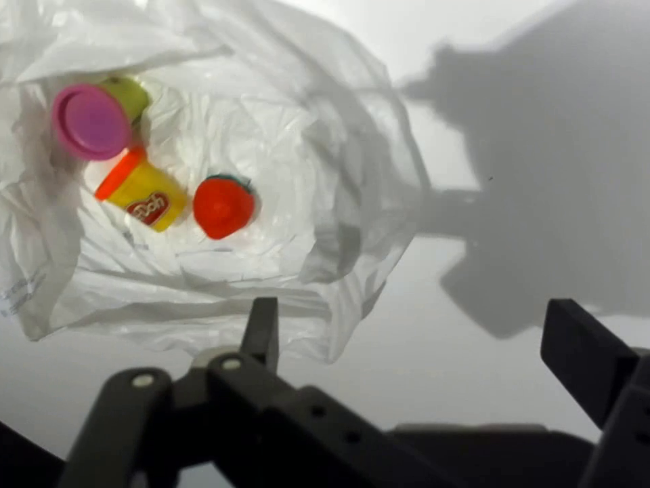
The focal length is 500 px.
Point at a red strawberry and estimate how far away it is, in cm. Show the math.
Position in the image: (223, 208)
Edges: (204, 179), (241, 228)
Span in pixels = √((241 - 204)² + (228 - 179)²) = 61 px
True span ≈ 4.5 cm
Depth = focal length × true span / span in pixels = 500 × 4.5 / 61 = 36.9 cm
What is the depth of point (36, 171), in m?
0.359
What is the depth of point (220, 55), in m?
0.318
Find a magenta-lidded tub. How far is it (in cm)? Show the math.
Position in the image: (96, 120)
Edges: (95, 85), (109, 159)
Span in pixels = √((109 - 95)² + (159 - 85)²) = 75 px
True span ≈ 4.8 cm
Depth = focal length × true span / span in pixels = 500 × 4.8 / 75 = 32.0 cm
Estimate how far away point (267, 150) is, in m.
0.378
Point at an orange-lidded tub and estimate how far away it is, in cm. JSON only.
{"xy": [143, 194], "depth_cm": 37.1}
